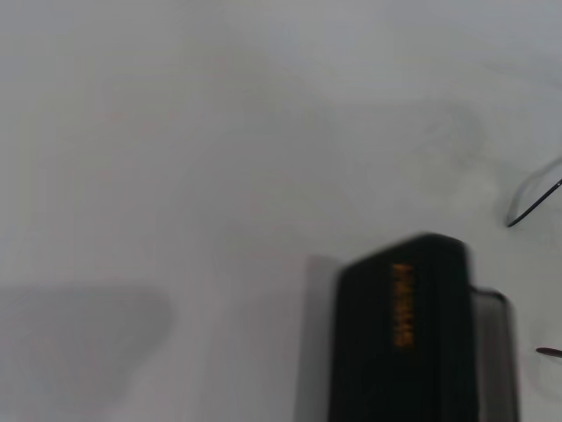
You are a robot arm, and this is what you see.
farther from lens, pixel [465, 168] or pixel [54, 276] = pixel [465, 168]
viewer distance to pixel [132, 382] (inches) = 9.2
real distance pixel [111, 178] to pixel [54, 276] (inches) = 2.1
